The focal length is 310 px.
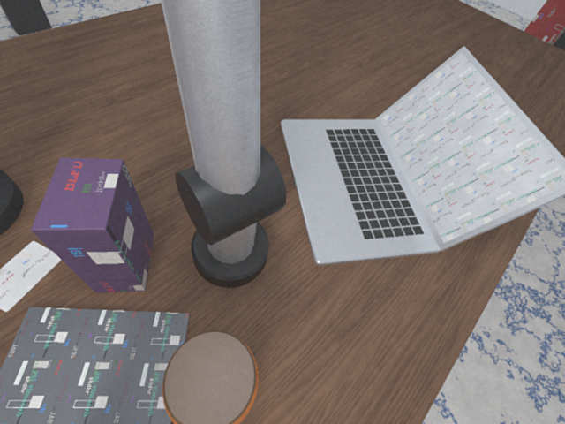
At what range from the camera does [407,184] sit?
591 millimetres

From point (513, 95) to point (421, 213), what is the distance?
595mm

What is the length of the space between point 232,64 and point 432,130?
0.490 m

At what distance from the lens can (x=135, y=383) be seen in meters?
0.354

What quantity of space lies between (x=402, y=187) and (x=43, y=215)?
54.0 centimetres

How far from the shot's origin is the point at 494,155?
48.9 cm

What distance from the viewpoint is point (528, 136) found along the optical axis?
46.1cm

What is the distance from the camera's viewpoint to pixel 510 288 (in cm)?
137.7

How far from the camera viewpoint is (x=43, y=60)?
2.167 ft

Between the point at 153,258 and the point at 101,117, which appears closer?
the point at 153,258

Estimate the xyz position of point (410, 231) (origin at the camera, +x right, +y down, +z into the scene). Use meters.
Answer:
(0.220, 0.034, 0.528)

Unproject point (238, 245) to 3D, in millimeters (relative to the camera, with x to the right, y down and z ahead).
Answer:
(-55, 42, 386)

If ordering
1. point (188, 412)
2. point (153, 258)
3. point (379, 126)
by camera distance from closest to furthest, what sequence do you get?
1. point (188, 412)
2. point (153, 258)
3. point (379, 126)

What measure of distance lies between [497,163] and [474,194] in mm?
57

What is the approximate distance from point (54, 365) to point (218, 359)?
0.232 m

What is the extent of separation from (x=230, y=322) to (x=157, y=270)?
130 mm

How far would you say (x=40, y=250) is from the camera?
1.418 feet

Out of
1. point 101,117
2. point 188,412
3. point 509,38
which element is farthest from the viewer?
point 509,38

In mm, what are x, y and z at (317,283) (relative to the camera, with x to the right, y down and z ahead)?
(53, 107, 465)

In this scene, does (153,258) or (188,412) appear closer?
(188,412)

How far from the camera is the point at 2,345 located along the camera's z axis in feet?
1.195

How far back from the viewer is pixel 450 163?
53.9cm

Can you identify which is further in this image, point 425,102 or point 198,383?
point 425,102
